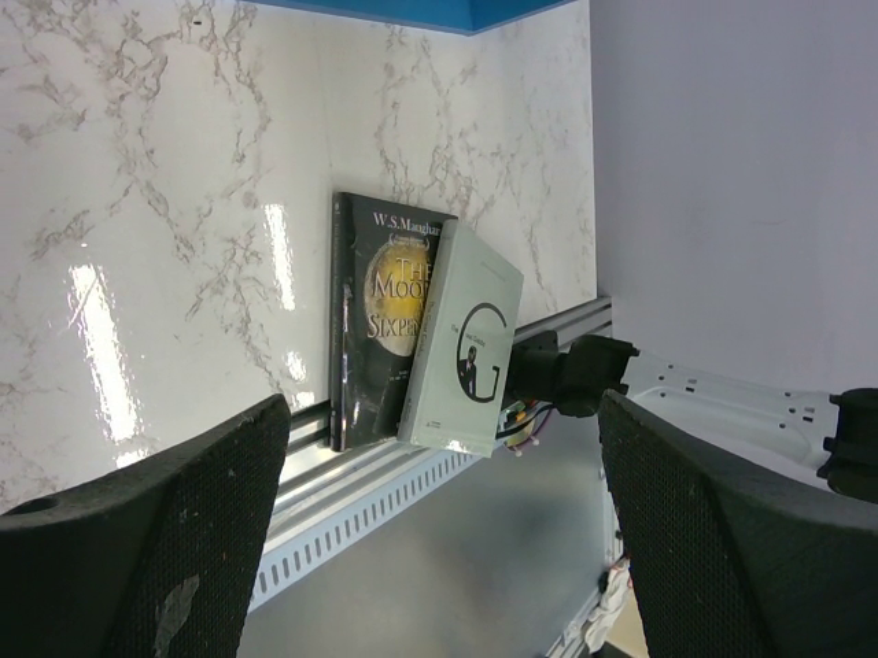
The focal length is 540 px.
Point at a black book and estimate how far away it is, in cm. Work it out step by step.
Location: (386, 243)
Edges: (341, 449), (394, 203)
Size in pixels = √((394 − 341)² + (449 − 203)²) = 252 px
Physical size ≈ 21.9 cm
Depth = focal length × physical size ÷ size in pixels = 540 × 21.9 ÷ 252 = 46.9 cm
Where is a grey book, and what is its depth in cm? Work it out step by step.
Location: (471, 314)
Edges: (444, 448), (485, 243)
Size in pixels = √((485 − 444)² + (448 − 243)²) = 209 px
Physical size ≈ 21.4 cm
Depth = focal length × physical size ÷ size in pixels = 540 × 21.4 ÷ 209 = 55.3 cm
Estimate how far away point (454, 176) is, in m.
0.570
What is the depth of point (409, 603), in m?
0.556
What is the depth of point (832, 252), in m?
0.698
